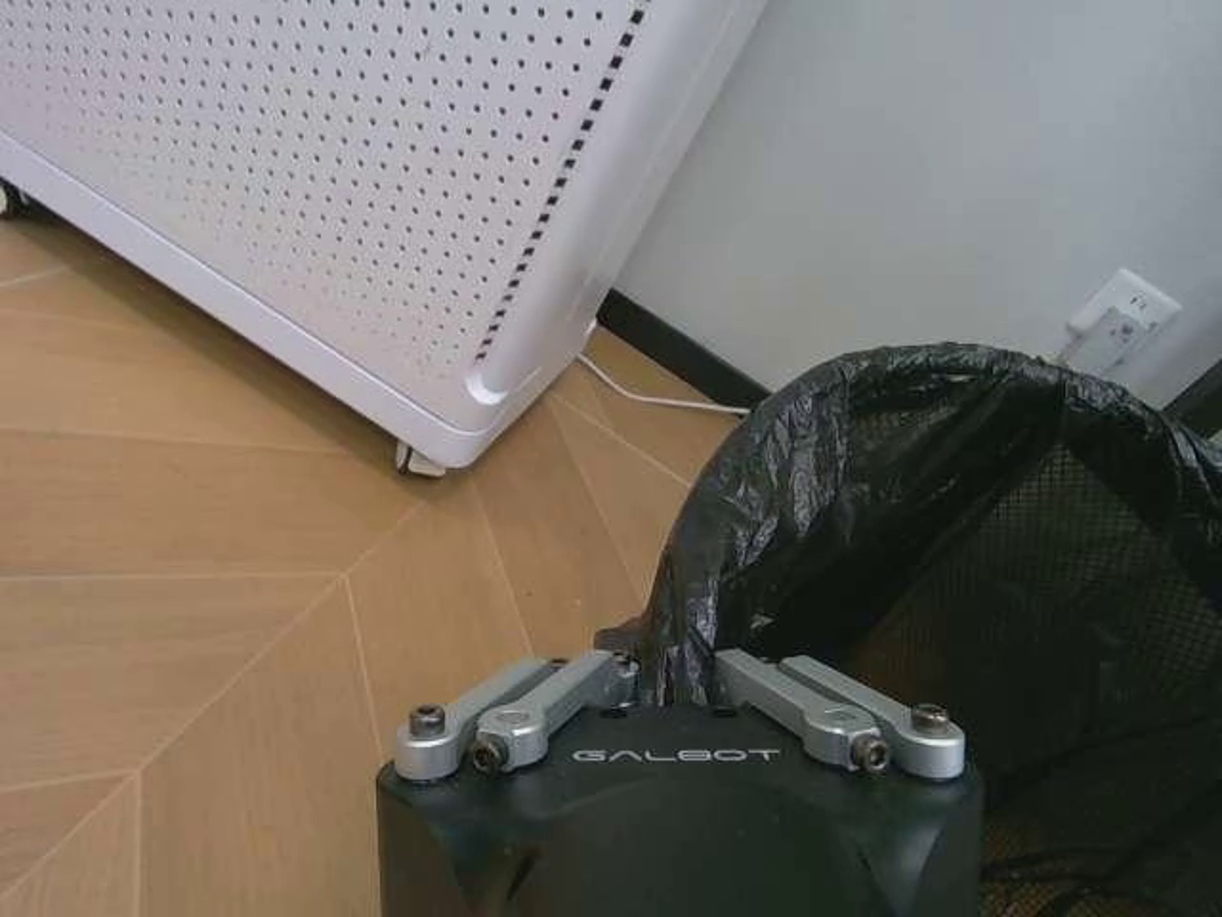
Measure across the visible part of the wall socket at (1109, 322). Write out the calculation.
True size ≈ 8.2 cm
Edge pixels: (1088, 301), (1138, 351)
Size in pixels = √((1138 − 1088)² + (351 − 301)²) = 71 px
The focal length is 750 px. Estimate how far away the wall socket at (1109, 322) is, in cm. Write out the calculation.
Depth = focal length × true size / size in pixels = 750 × 8.2 / 71 = 86.6 cm
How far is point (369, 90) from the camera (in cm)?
50.9
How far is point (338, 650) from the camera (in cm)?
54.4
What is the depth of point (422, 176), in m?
0.526
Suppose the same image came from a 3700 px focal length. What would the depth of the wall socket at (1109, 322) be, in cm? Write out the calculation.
Depth = focal length × true size / size in pixels = 3700 × 8.2 / 71 = 427.3 cm
